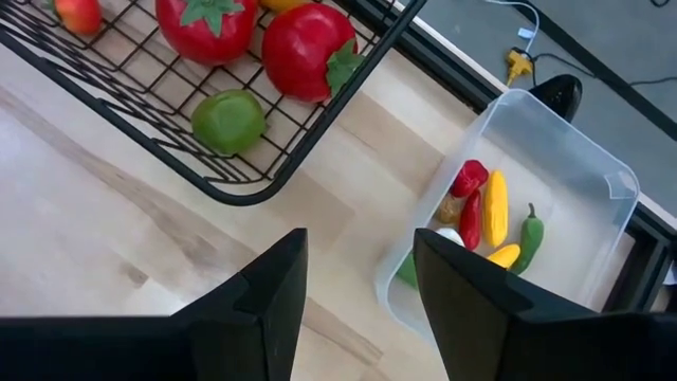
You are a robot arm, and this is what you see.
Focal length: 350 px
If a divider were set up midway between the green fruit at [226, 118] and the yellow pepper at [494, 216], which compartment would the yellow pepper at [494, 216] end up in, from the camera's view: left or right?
Right

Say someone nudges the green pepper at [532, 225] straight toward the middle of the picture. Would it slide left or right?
Left

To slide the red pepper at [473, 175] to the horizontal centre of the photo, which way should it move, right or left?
Left

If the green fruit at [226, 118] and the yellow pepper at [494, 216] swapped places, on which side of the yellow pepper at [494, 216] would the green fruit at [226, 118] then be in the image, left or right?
Right

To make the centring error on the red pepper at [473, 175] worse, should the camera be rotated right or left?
Left

